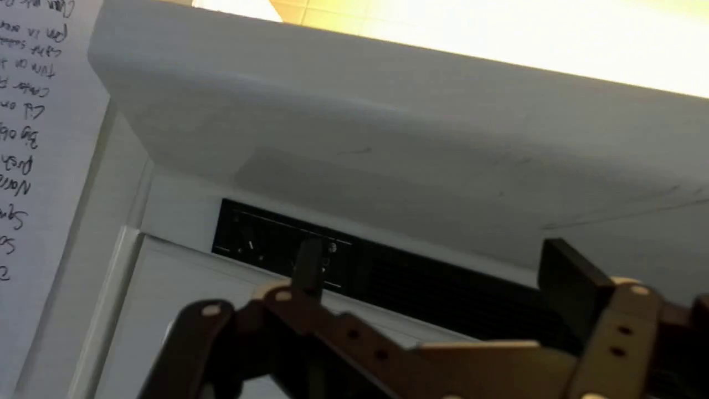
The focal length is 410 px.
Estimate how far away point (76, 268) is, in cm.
39.8
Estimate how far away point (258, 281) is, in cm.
36.1
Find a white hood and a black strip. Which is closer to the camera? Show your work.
White hood: at (388, 127), depth: about 20.1 cm
Black strip: at (382, 271), depth: about 32.8 cm
Depths: 20.1 < 32.8
Closer: white hood
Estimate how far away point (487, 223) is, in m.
0.257
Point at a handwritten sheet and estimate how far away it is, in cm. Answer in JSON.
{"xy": [39, 167], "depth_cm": 41.4}
